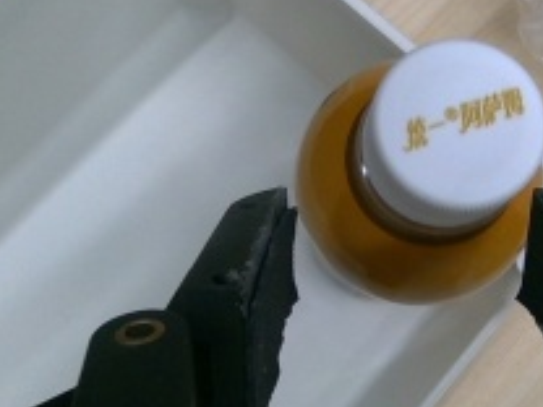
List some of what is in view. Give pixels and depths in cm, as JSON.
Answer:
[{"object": "amber-filled bottle", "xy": [395, 233], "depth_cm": 11.2}, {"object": "white plastic tray", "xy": [3, 147], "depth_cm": 26.0}]

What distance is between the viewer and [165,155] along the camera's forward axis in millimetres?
269

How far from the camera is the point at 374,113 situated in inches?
3.57

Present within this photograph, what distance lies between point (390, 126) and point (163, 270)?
0.190 metres

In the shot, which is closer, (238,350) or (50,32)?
(238,350)

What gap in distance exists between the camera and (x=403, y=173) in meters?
0.088

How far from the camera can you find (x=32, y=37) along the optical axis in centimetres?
23.0

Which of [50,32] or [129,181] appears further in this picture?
[129,181]

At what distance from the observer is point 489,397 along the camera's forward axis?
239mm

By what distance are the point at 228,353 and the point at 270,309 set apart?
1.2 cm

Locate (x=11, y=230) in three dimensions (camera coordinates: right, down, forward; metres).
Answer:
(-0.114, 0.012, 0.273)

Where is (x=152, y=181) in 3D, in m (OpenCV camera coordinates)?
(-0.053, -0.010, 0.268)

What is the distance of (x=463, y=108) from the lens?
0.088 m

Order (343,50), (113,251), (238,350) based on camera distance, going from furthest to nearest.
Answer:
(113,251), (343,50), (238,350)

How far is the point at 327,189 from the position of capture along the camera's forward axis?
0.114 meters

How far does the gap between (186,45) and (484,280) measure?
208 mm

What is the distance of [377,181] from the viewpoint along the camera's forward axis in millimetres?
98

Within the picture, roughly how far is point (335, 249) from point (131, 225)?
0.165 metres
